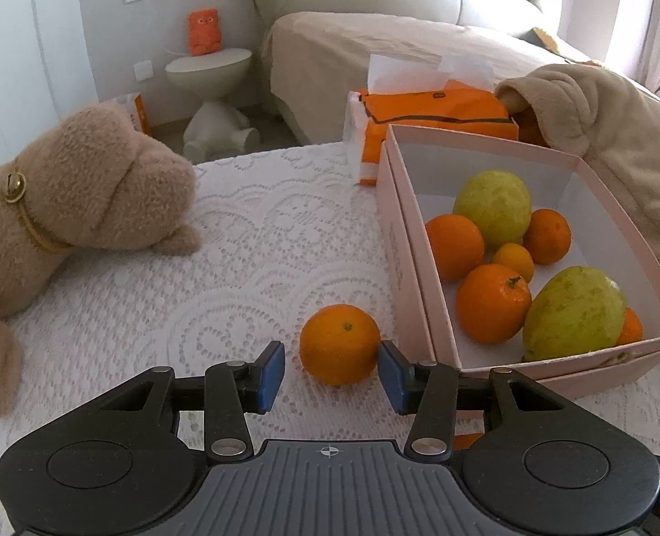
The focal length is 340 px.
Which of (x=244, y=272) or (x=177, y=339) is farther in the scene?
(x=244, y=272)

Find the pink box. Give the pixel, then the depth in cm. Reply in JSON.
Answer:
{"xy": [606, 205], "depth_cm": 21.7}

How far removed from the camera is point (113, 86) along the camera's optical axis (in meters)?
1.127

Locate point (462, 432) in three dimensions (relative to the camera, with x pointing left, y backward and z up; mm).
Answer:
(-69, -152, -85)

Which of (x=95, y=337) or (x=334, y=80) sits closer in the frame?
(x=95, y=337)

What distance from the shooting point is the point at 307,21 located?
0.853 metres

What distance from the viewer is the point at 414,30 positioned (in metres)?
0.856

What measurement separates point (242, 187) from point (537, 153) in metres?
0.264

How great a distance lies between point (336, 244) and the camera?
0.246m

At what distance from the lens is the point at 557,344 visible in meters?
0.141

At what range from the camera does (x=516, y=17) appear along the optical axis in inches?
49.84

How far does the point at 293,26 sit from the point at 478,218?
1016 millimetres

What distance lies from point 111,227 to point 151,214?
3.0cm

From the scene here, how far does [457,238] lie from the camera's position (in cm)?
19.8

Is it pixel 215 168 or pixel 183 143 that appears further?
pixel 183 143

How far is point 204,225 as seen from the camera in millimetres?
254

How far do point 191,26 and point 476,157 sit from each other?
1373 millimetres

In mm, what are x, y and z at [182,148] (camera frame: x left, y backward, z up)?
(629, -1294, 509)

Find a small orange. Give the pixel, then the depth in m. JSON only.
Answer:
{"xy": [339, 343], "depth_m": 0.155}
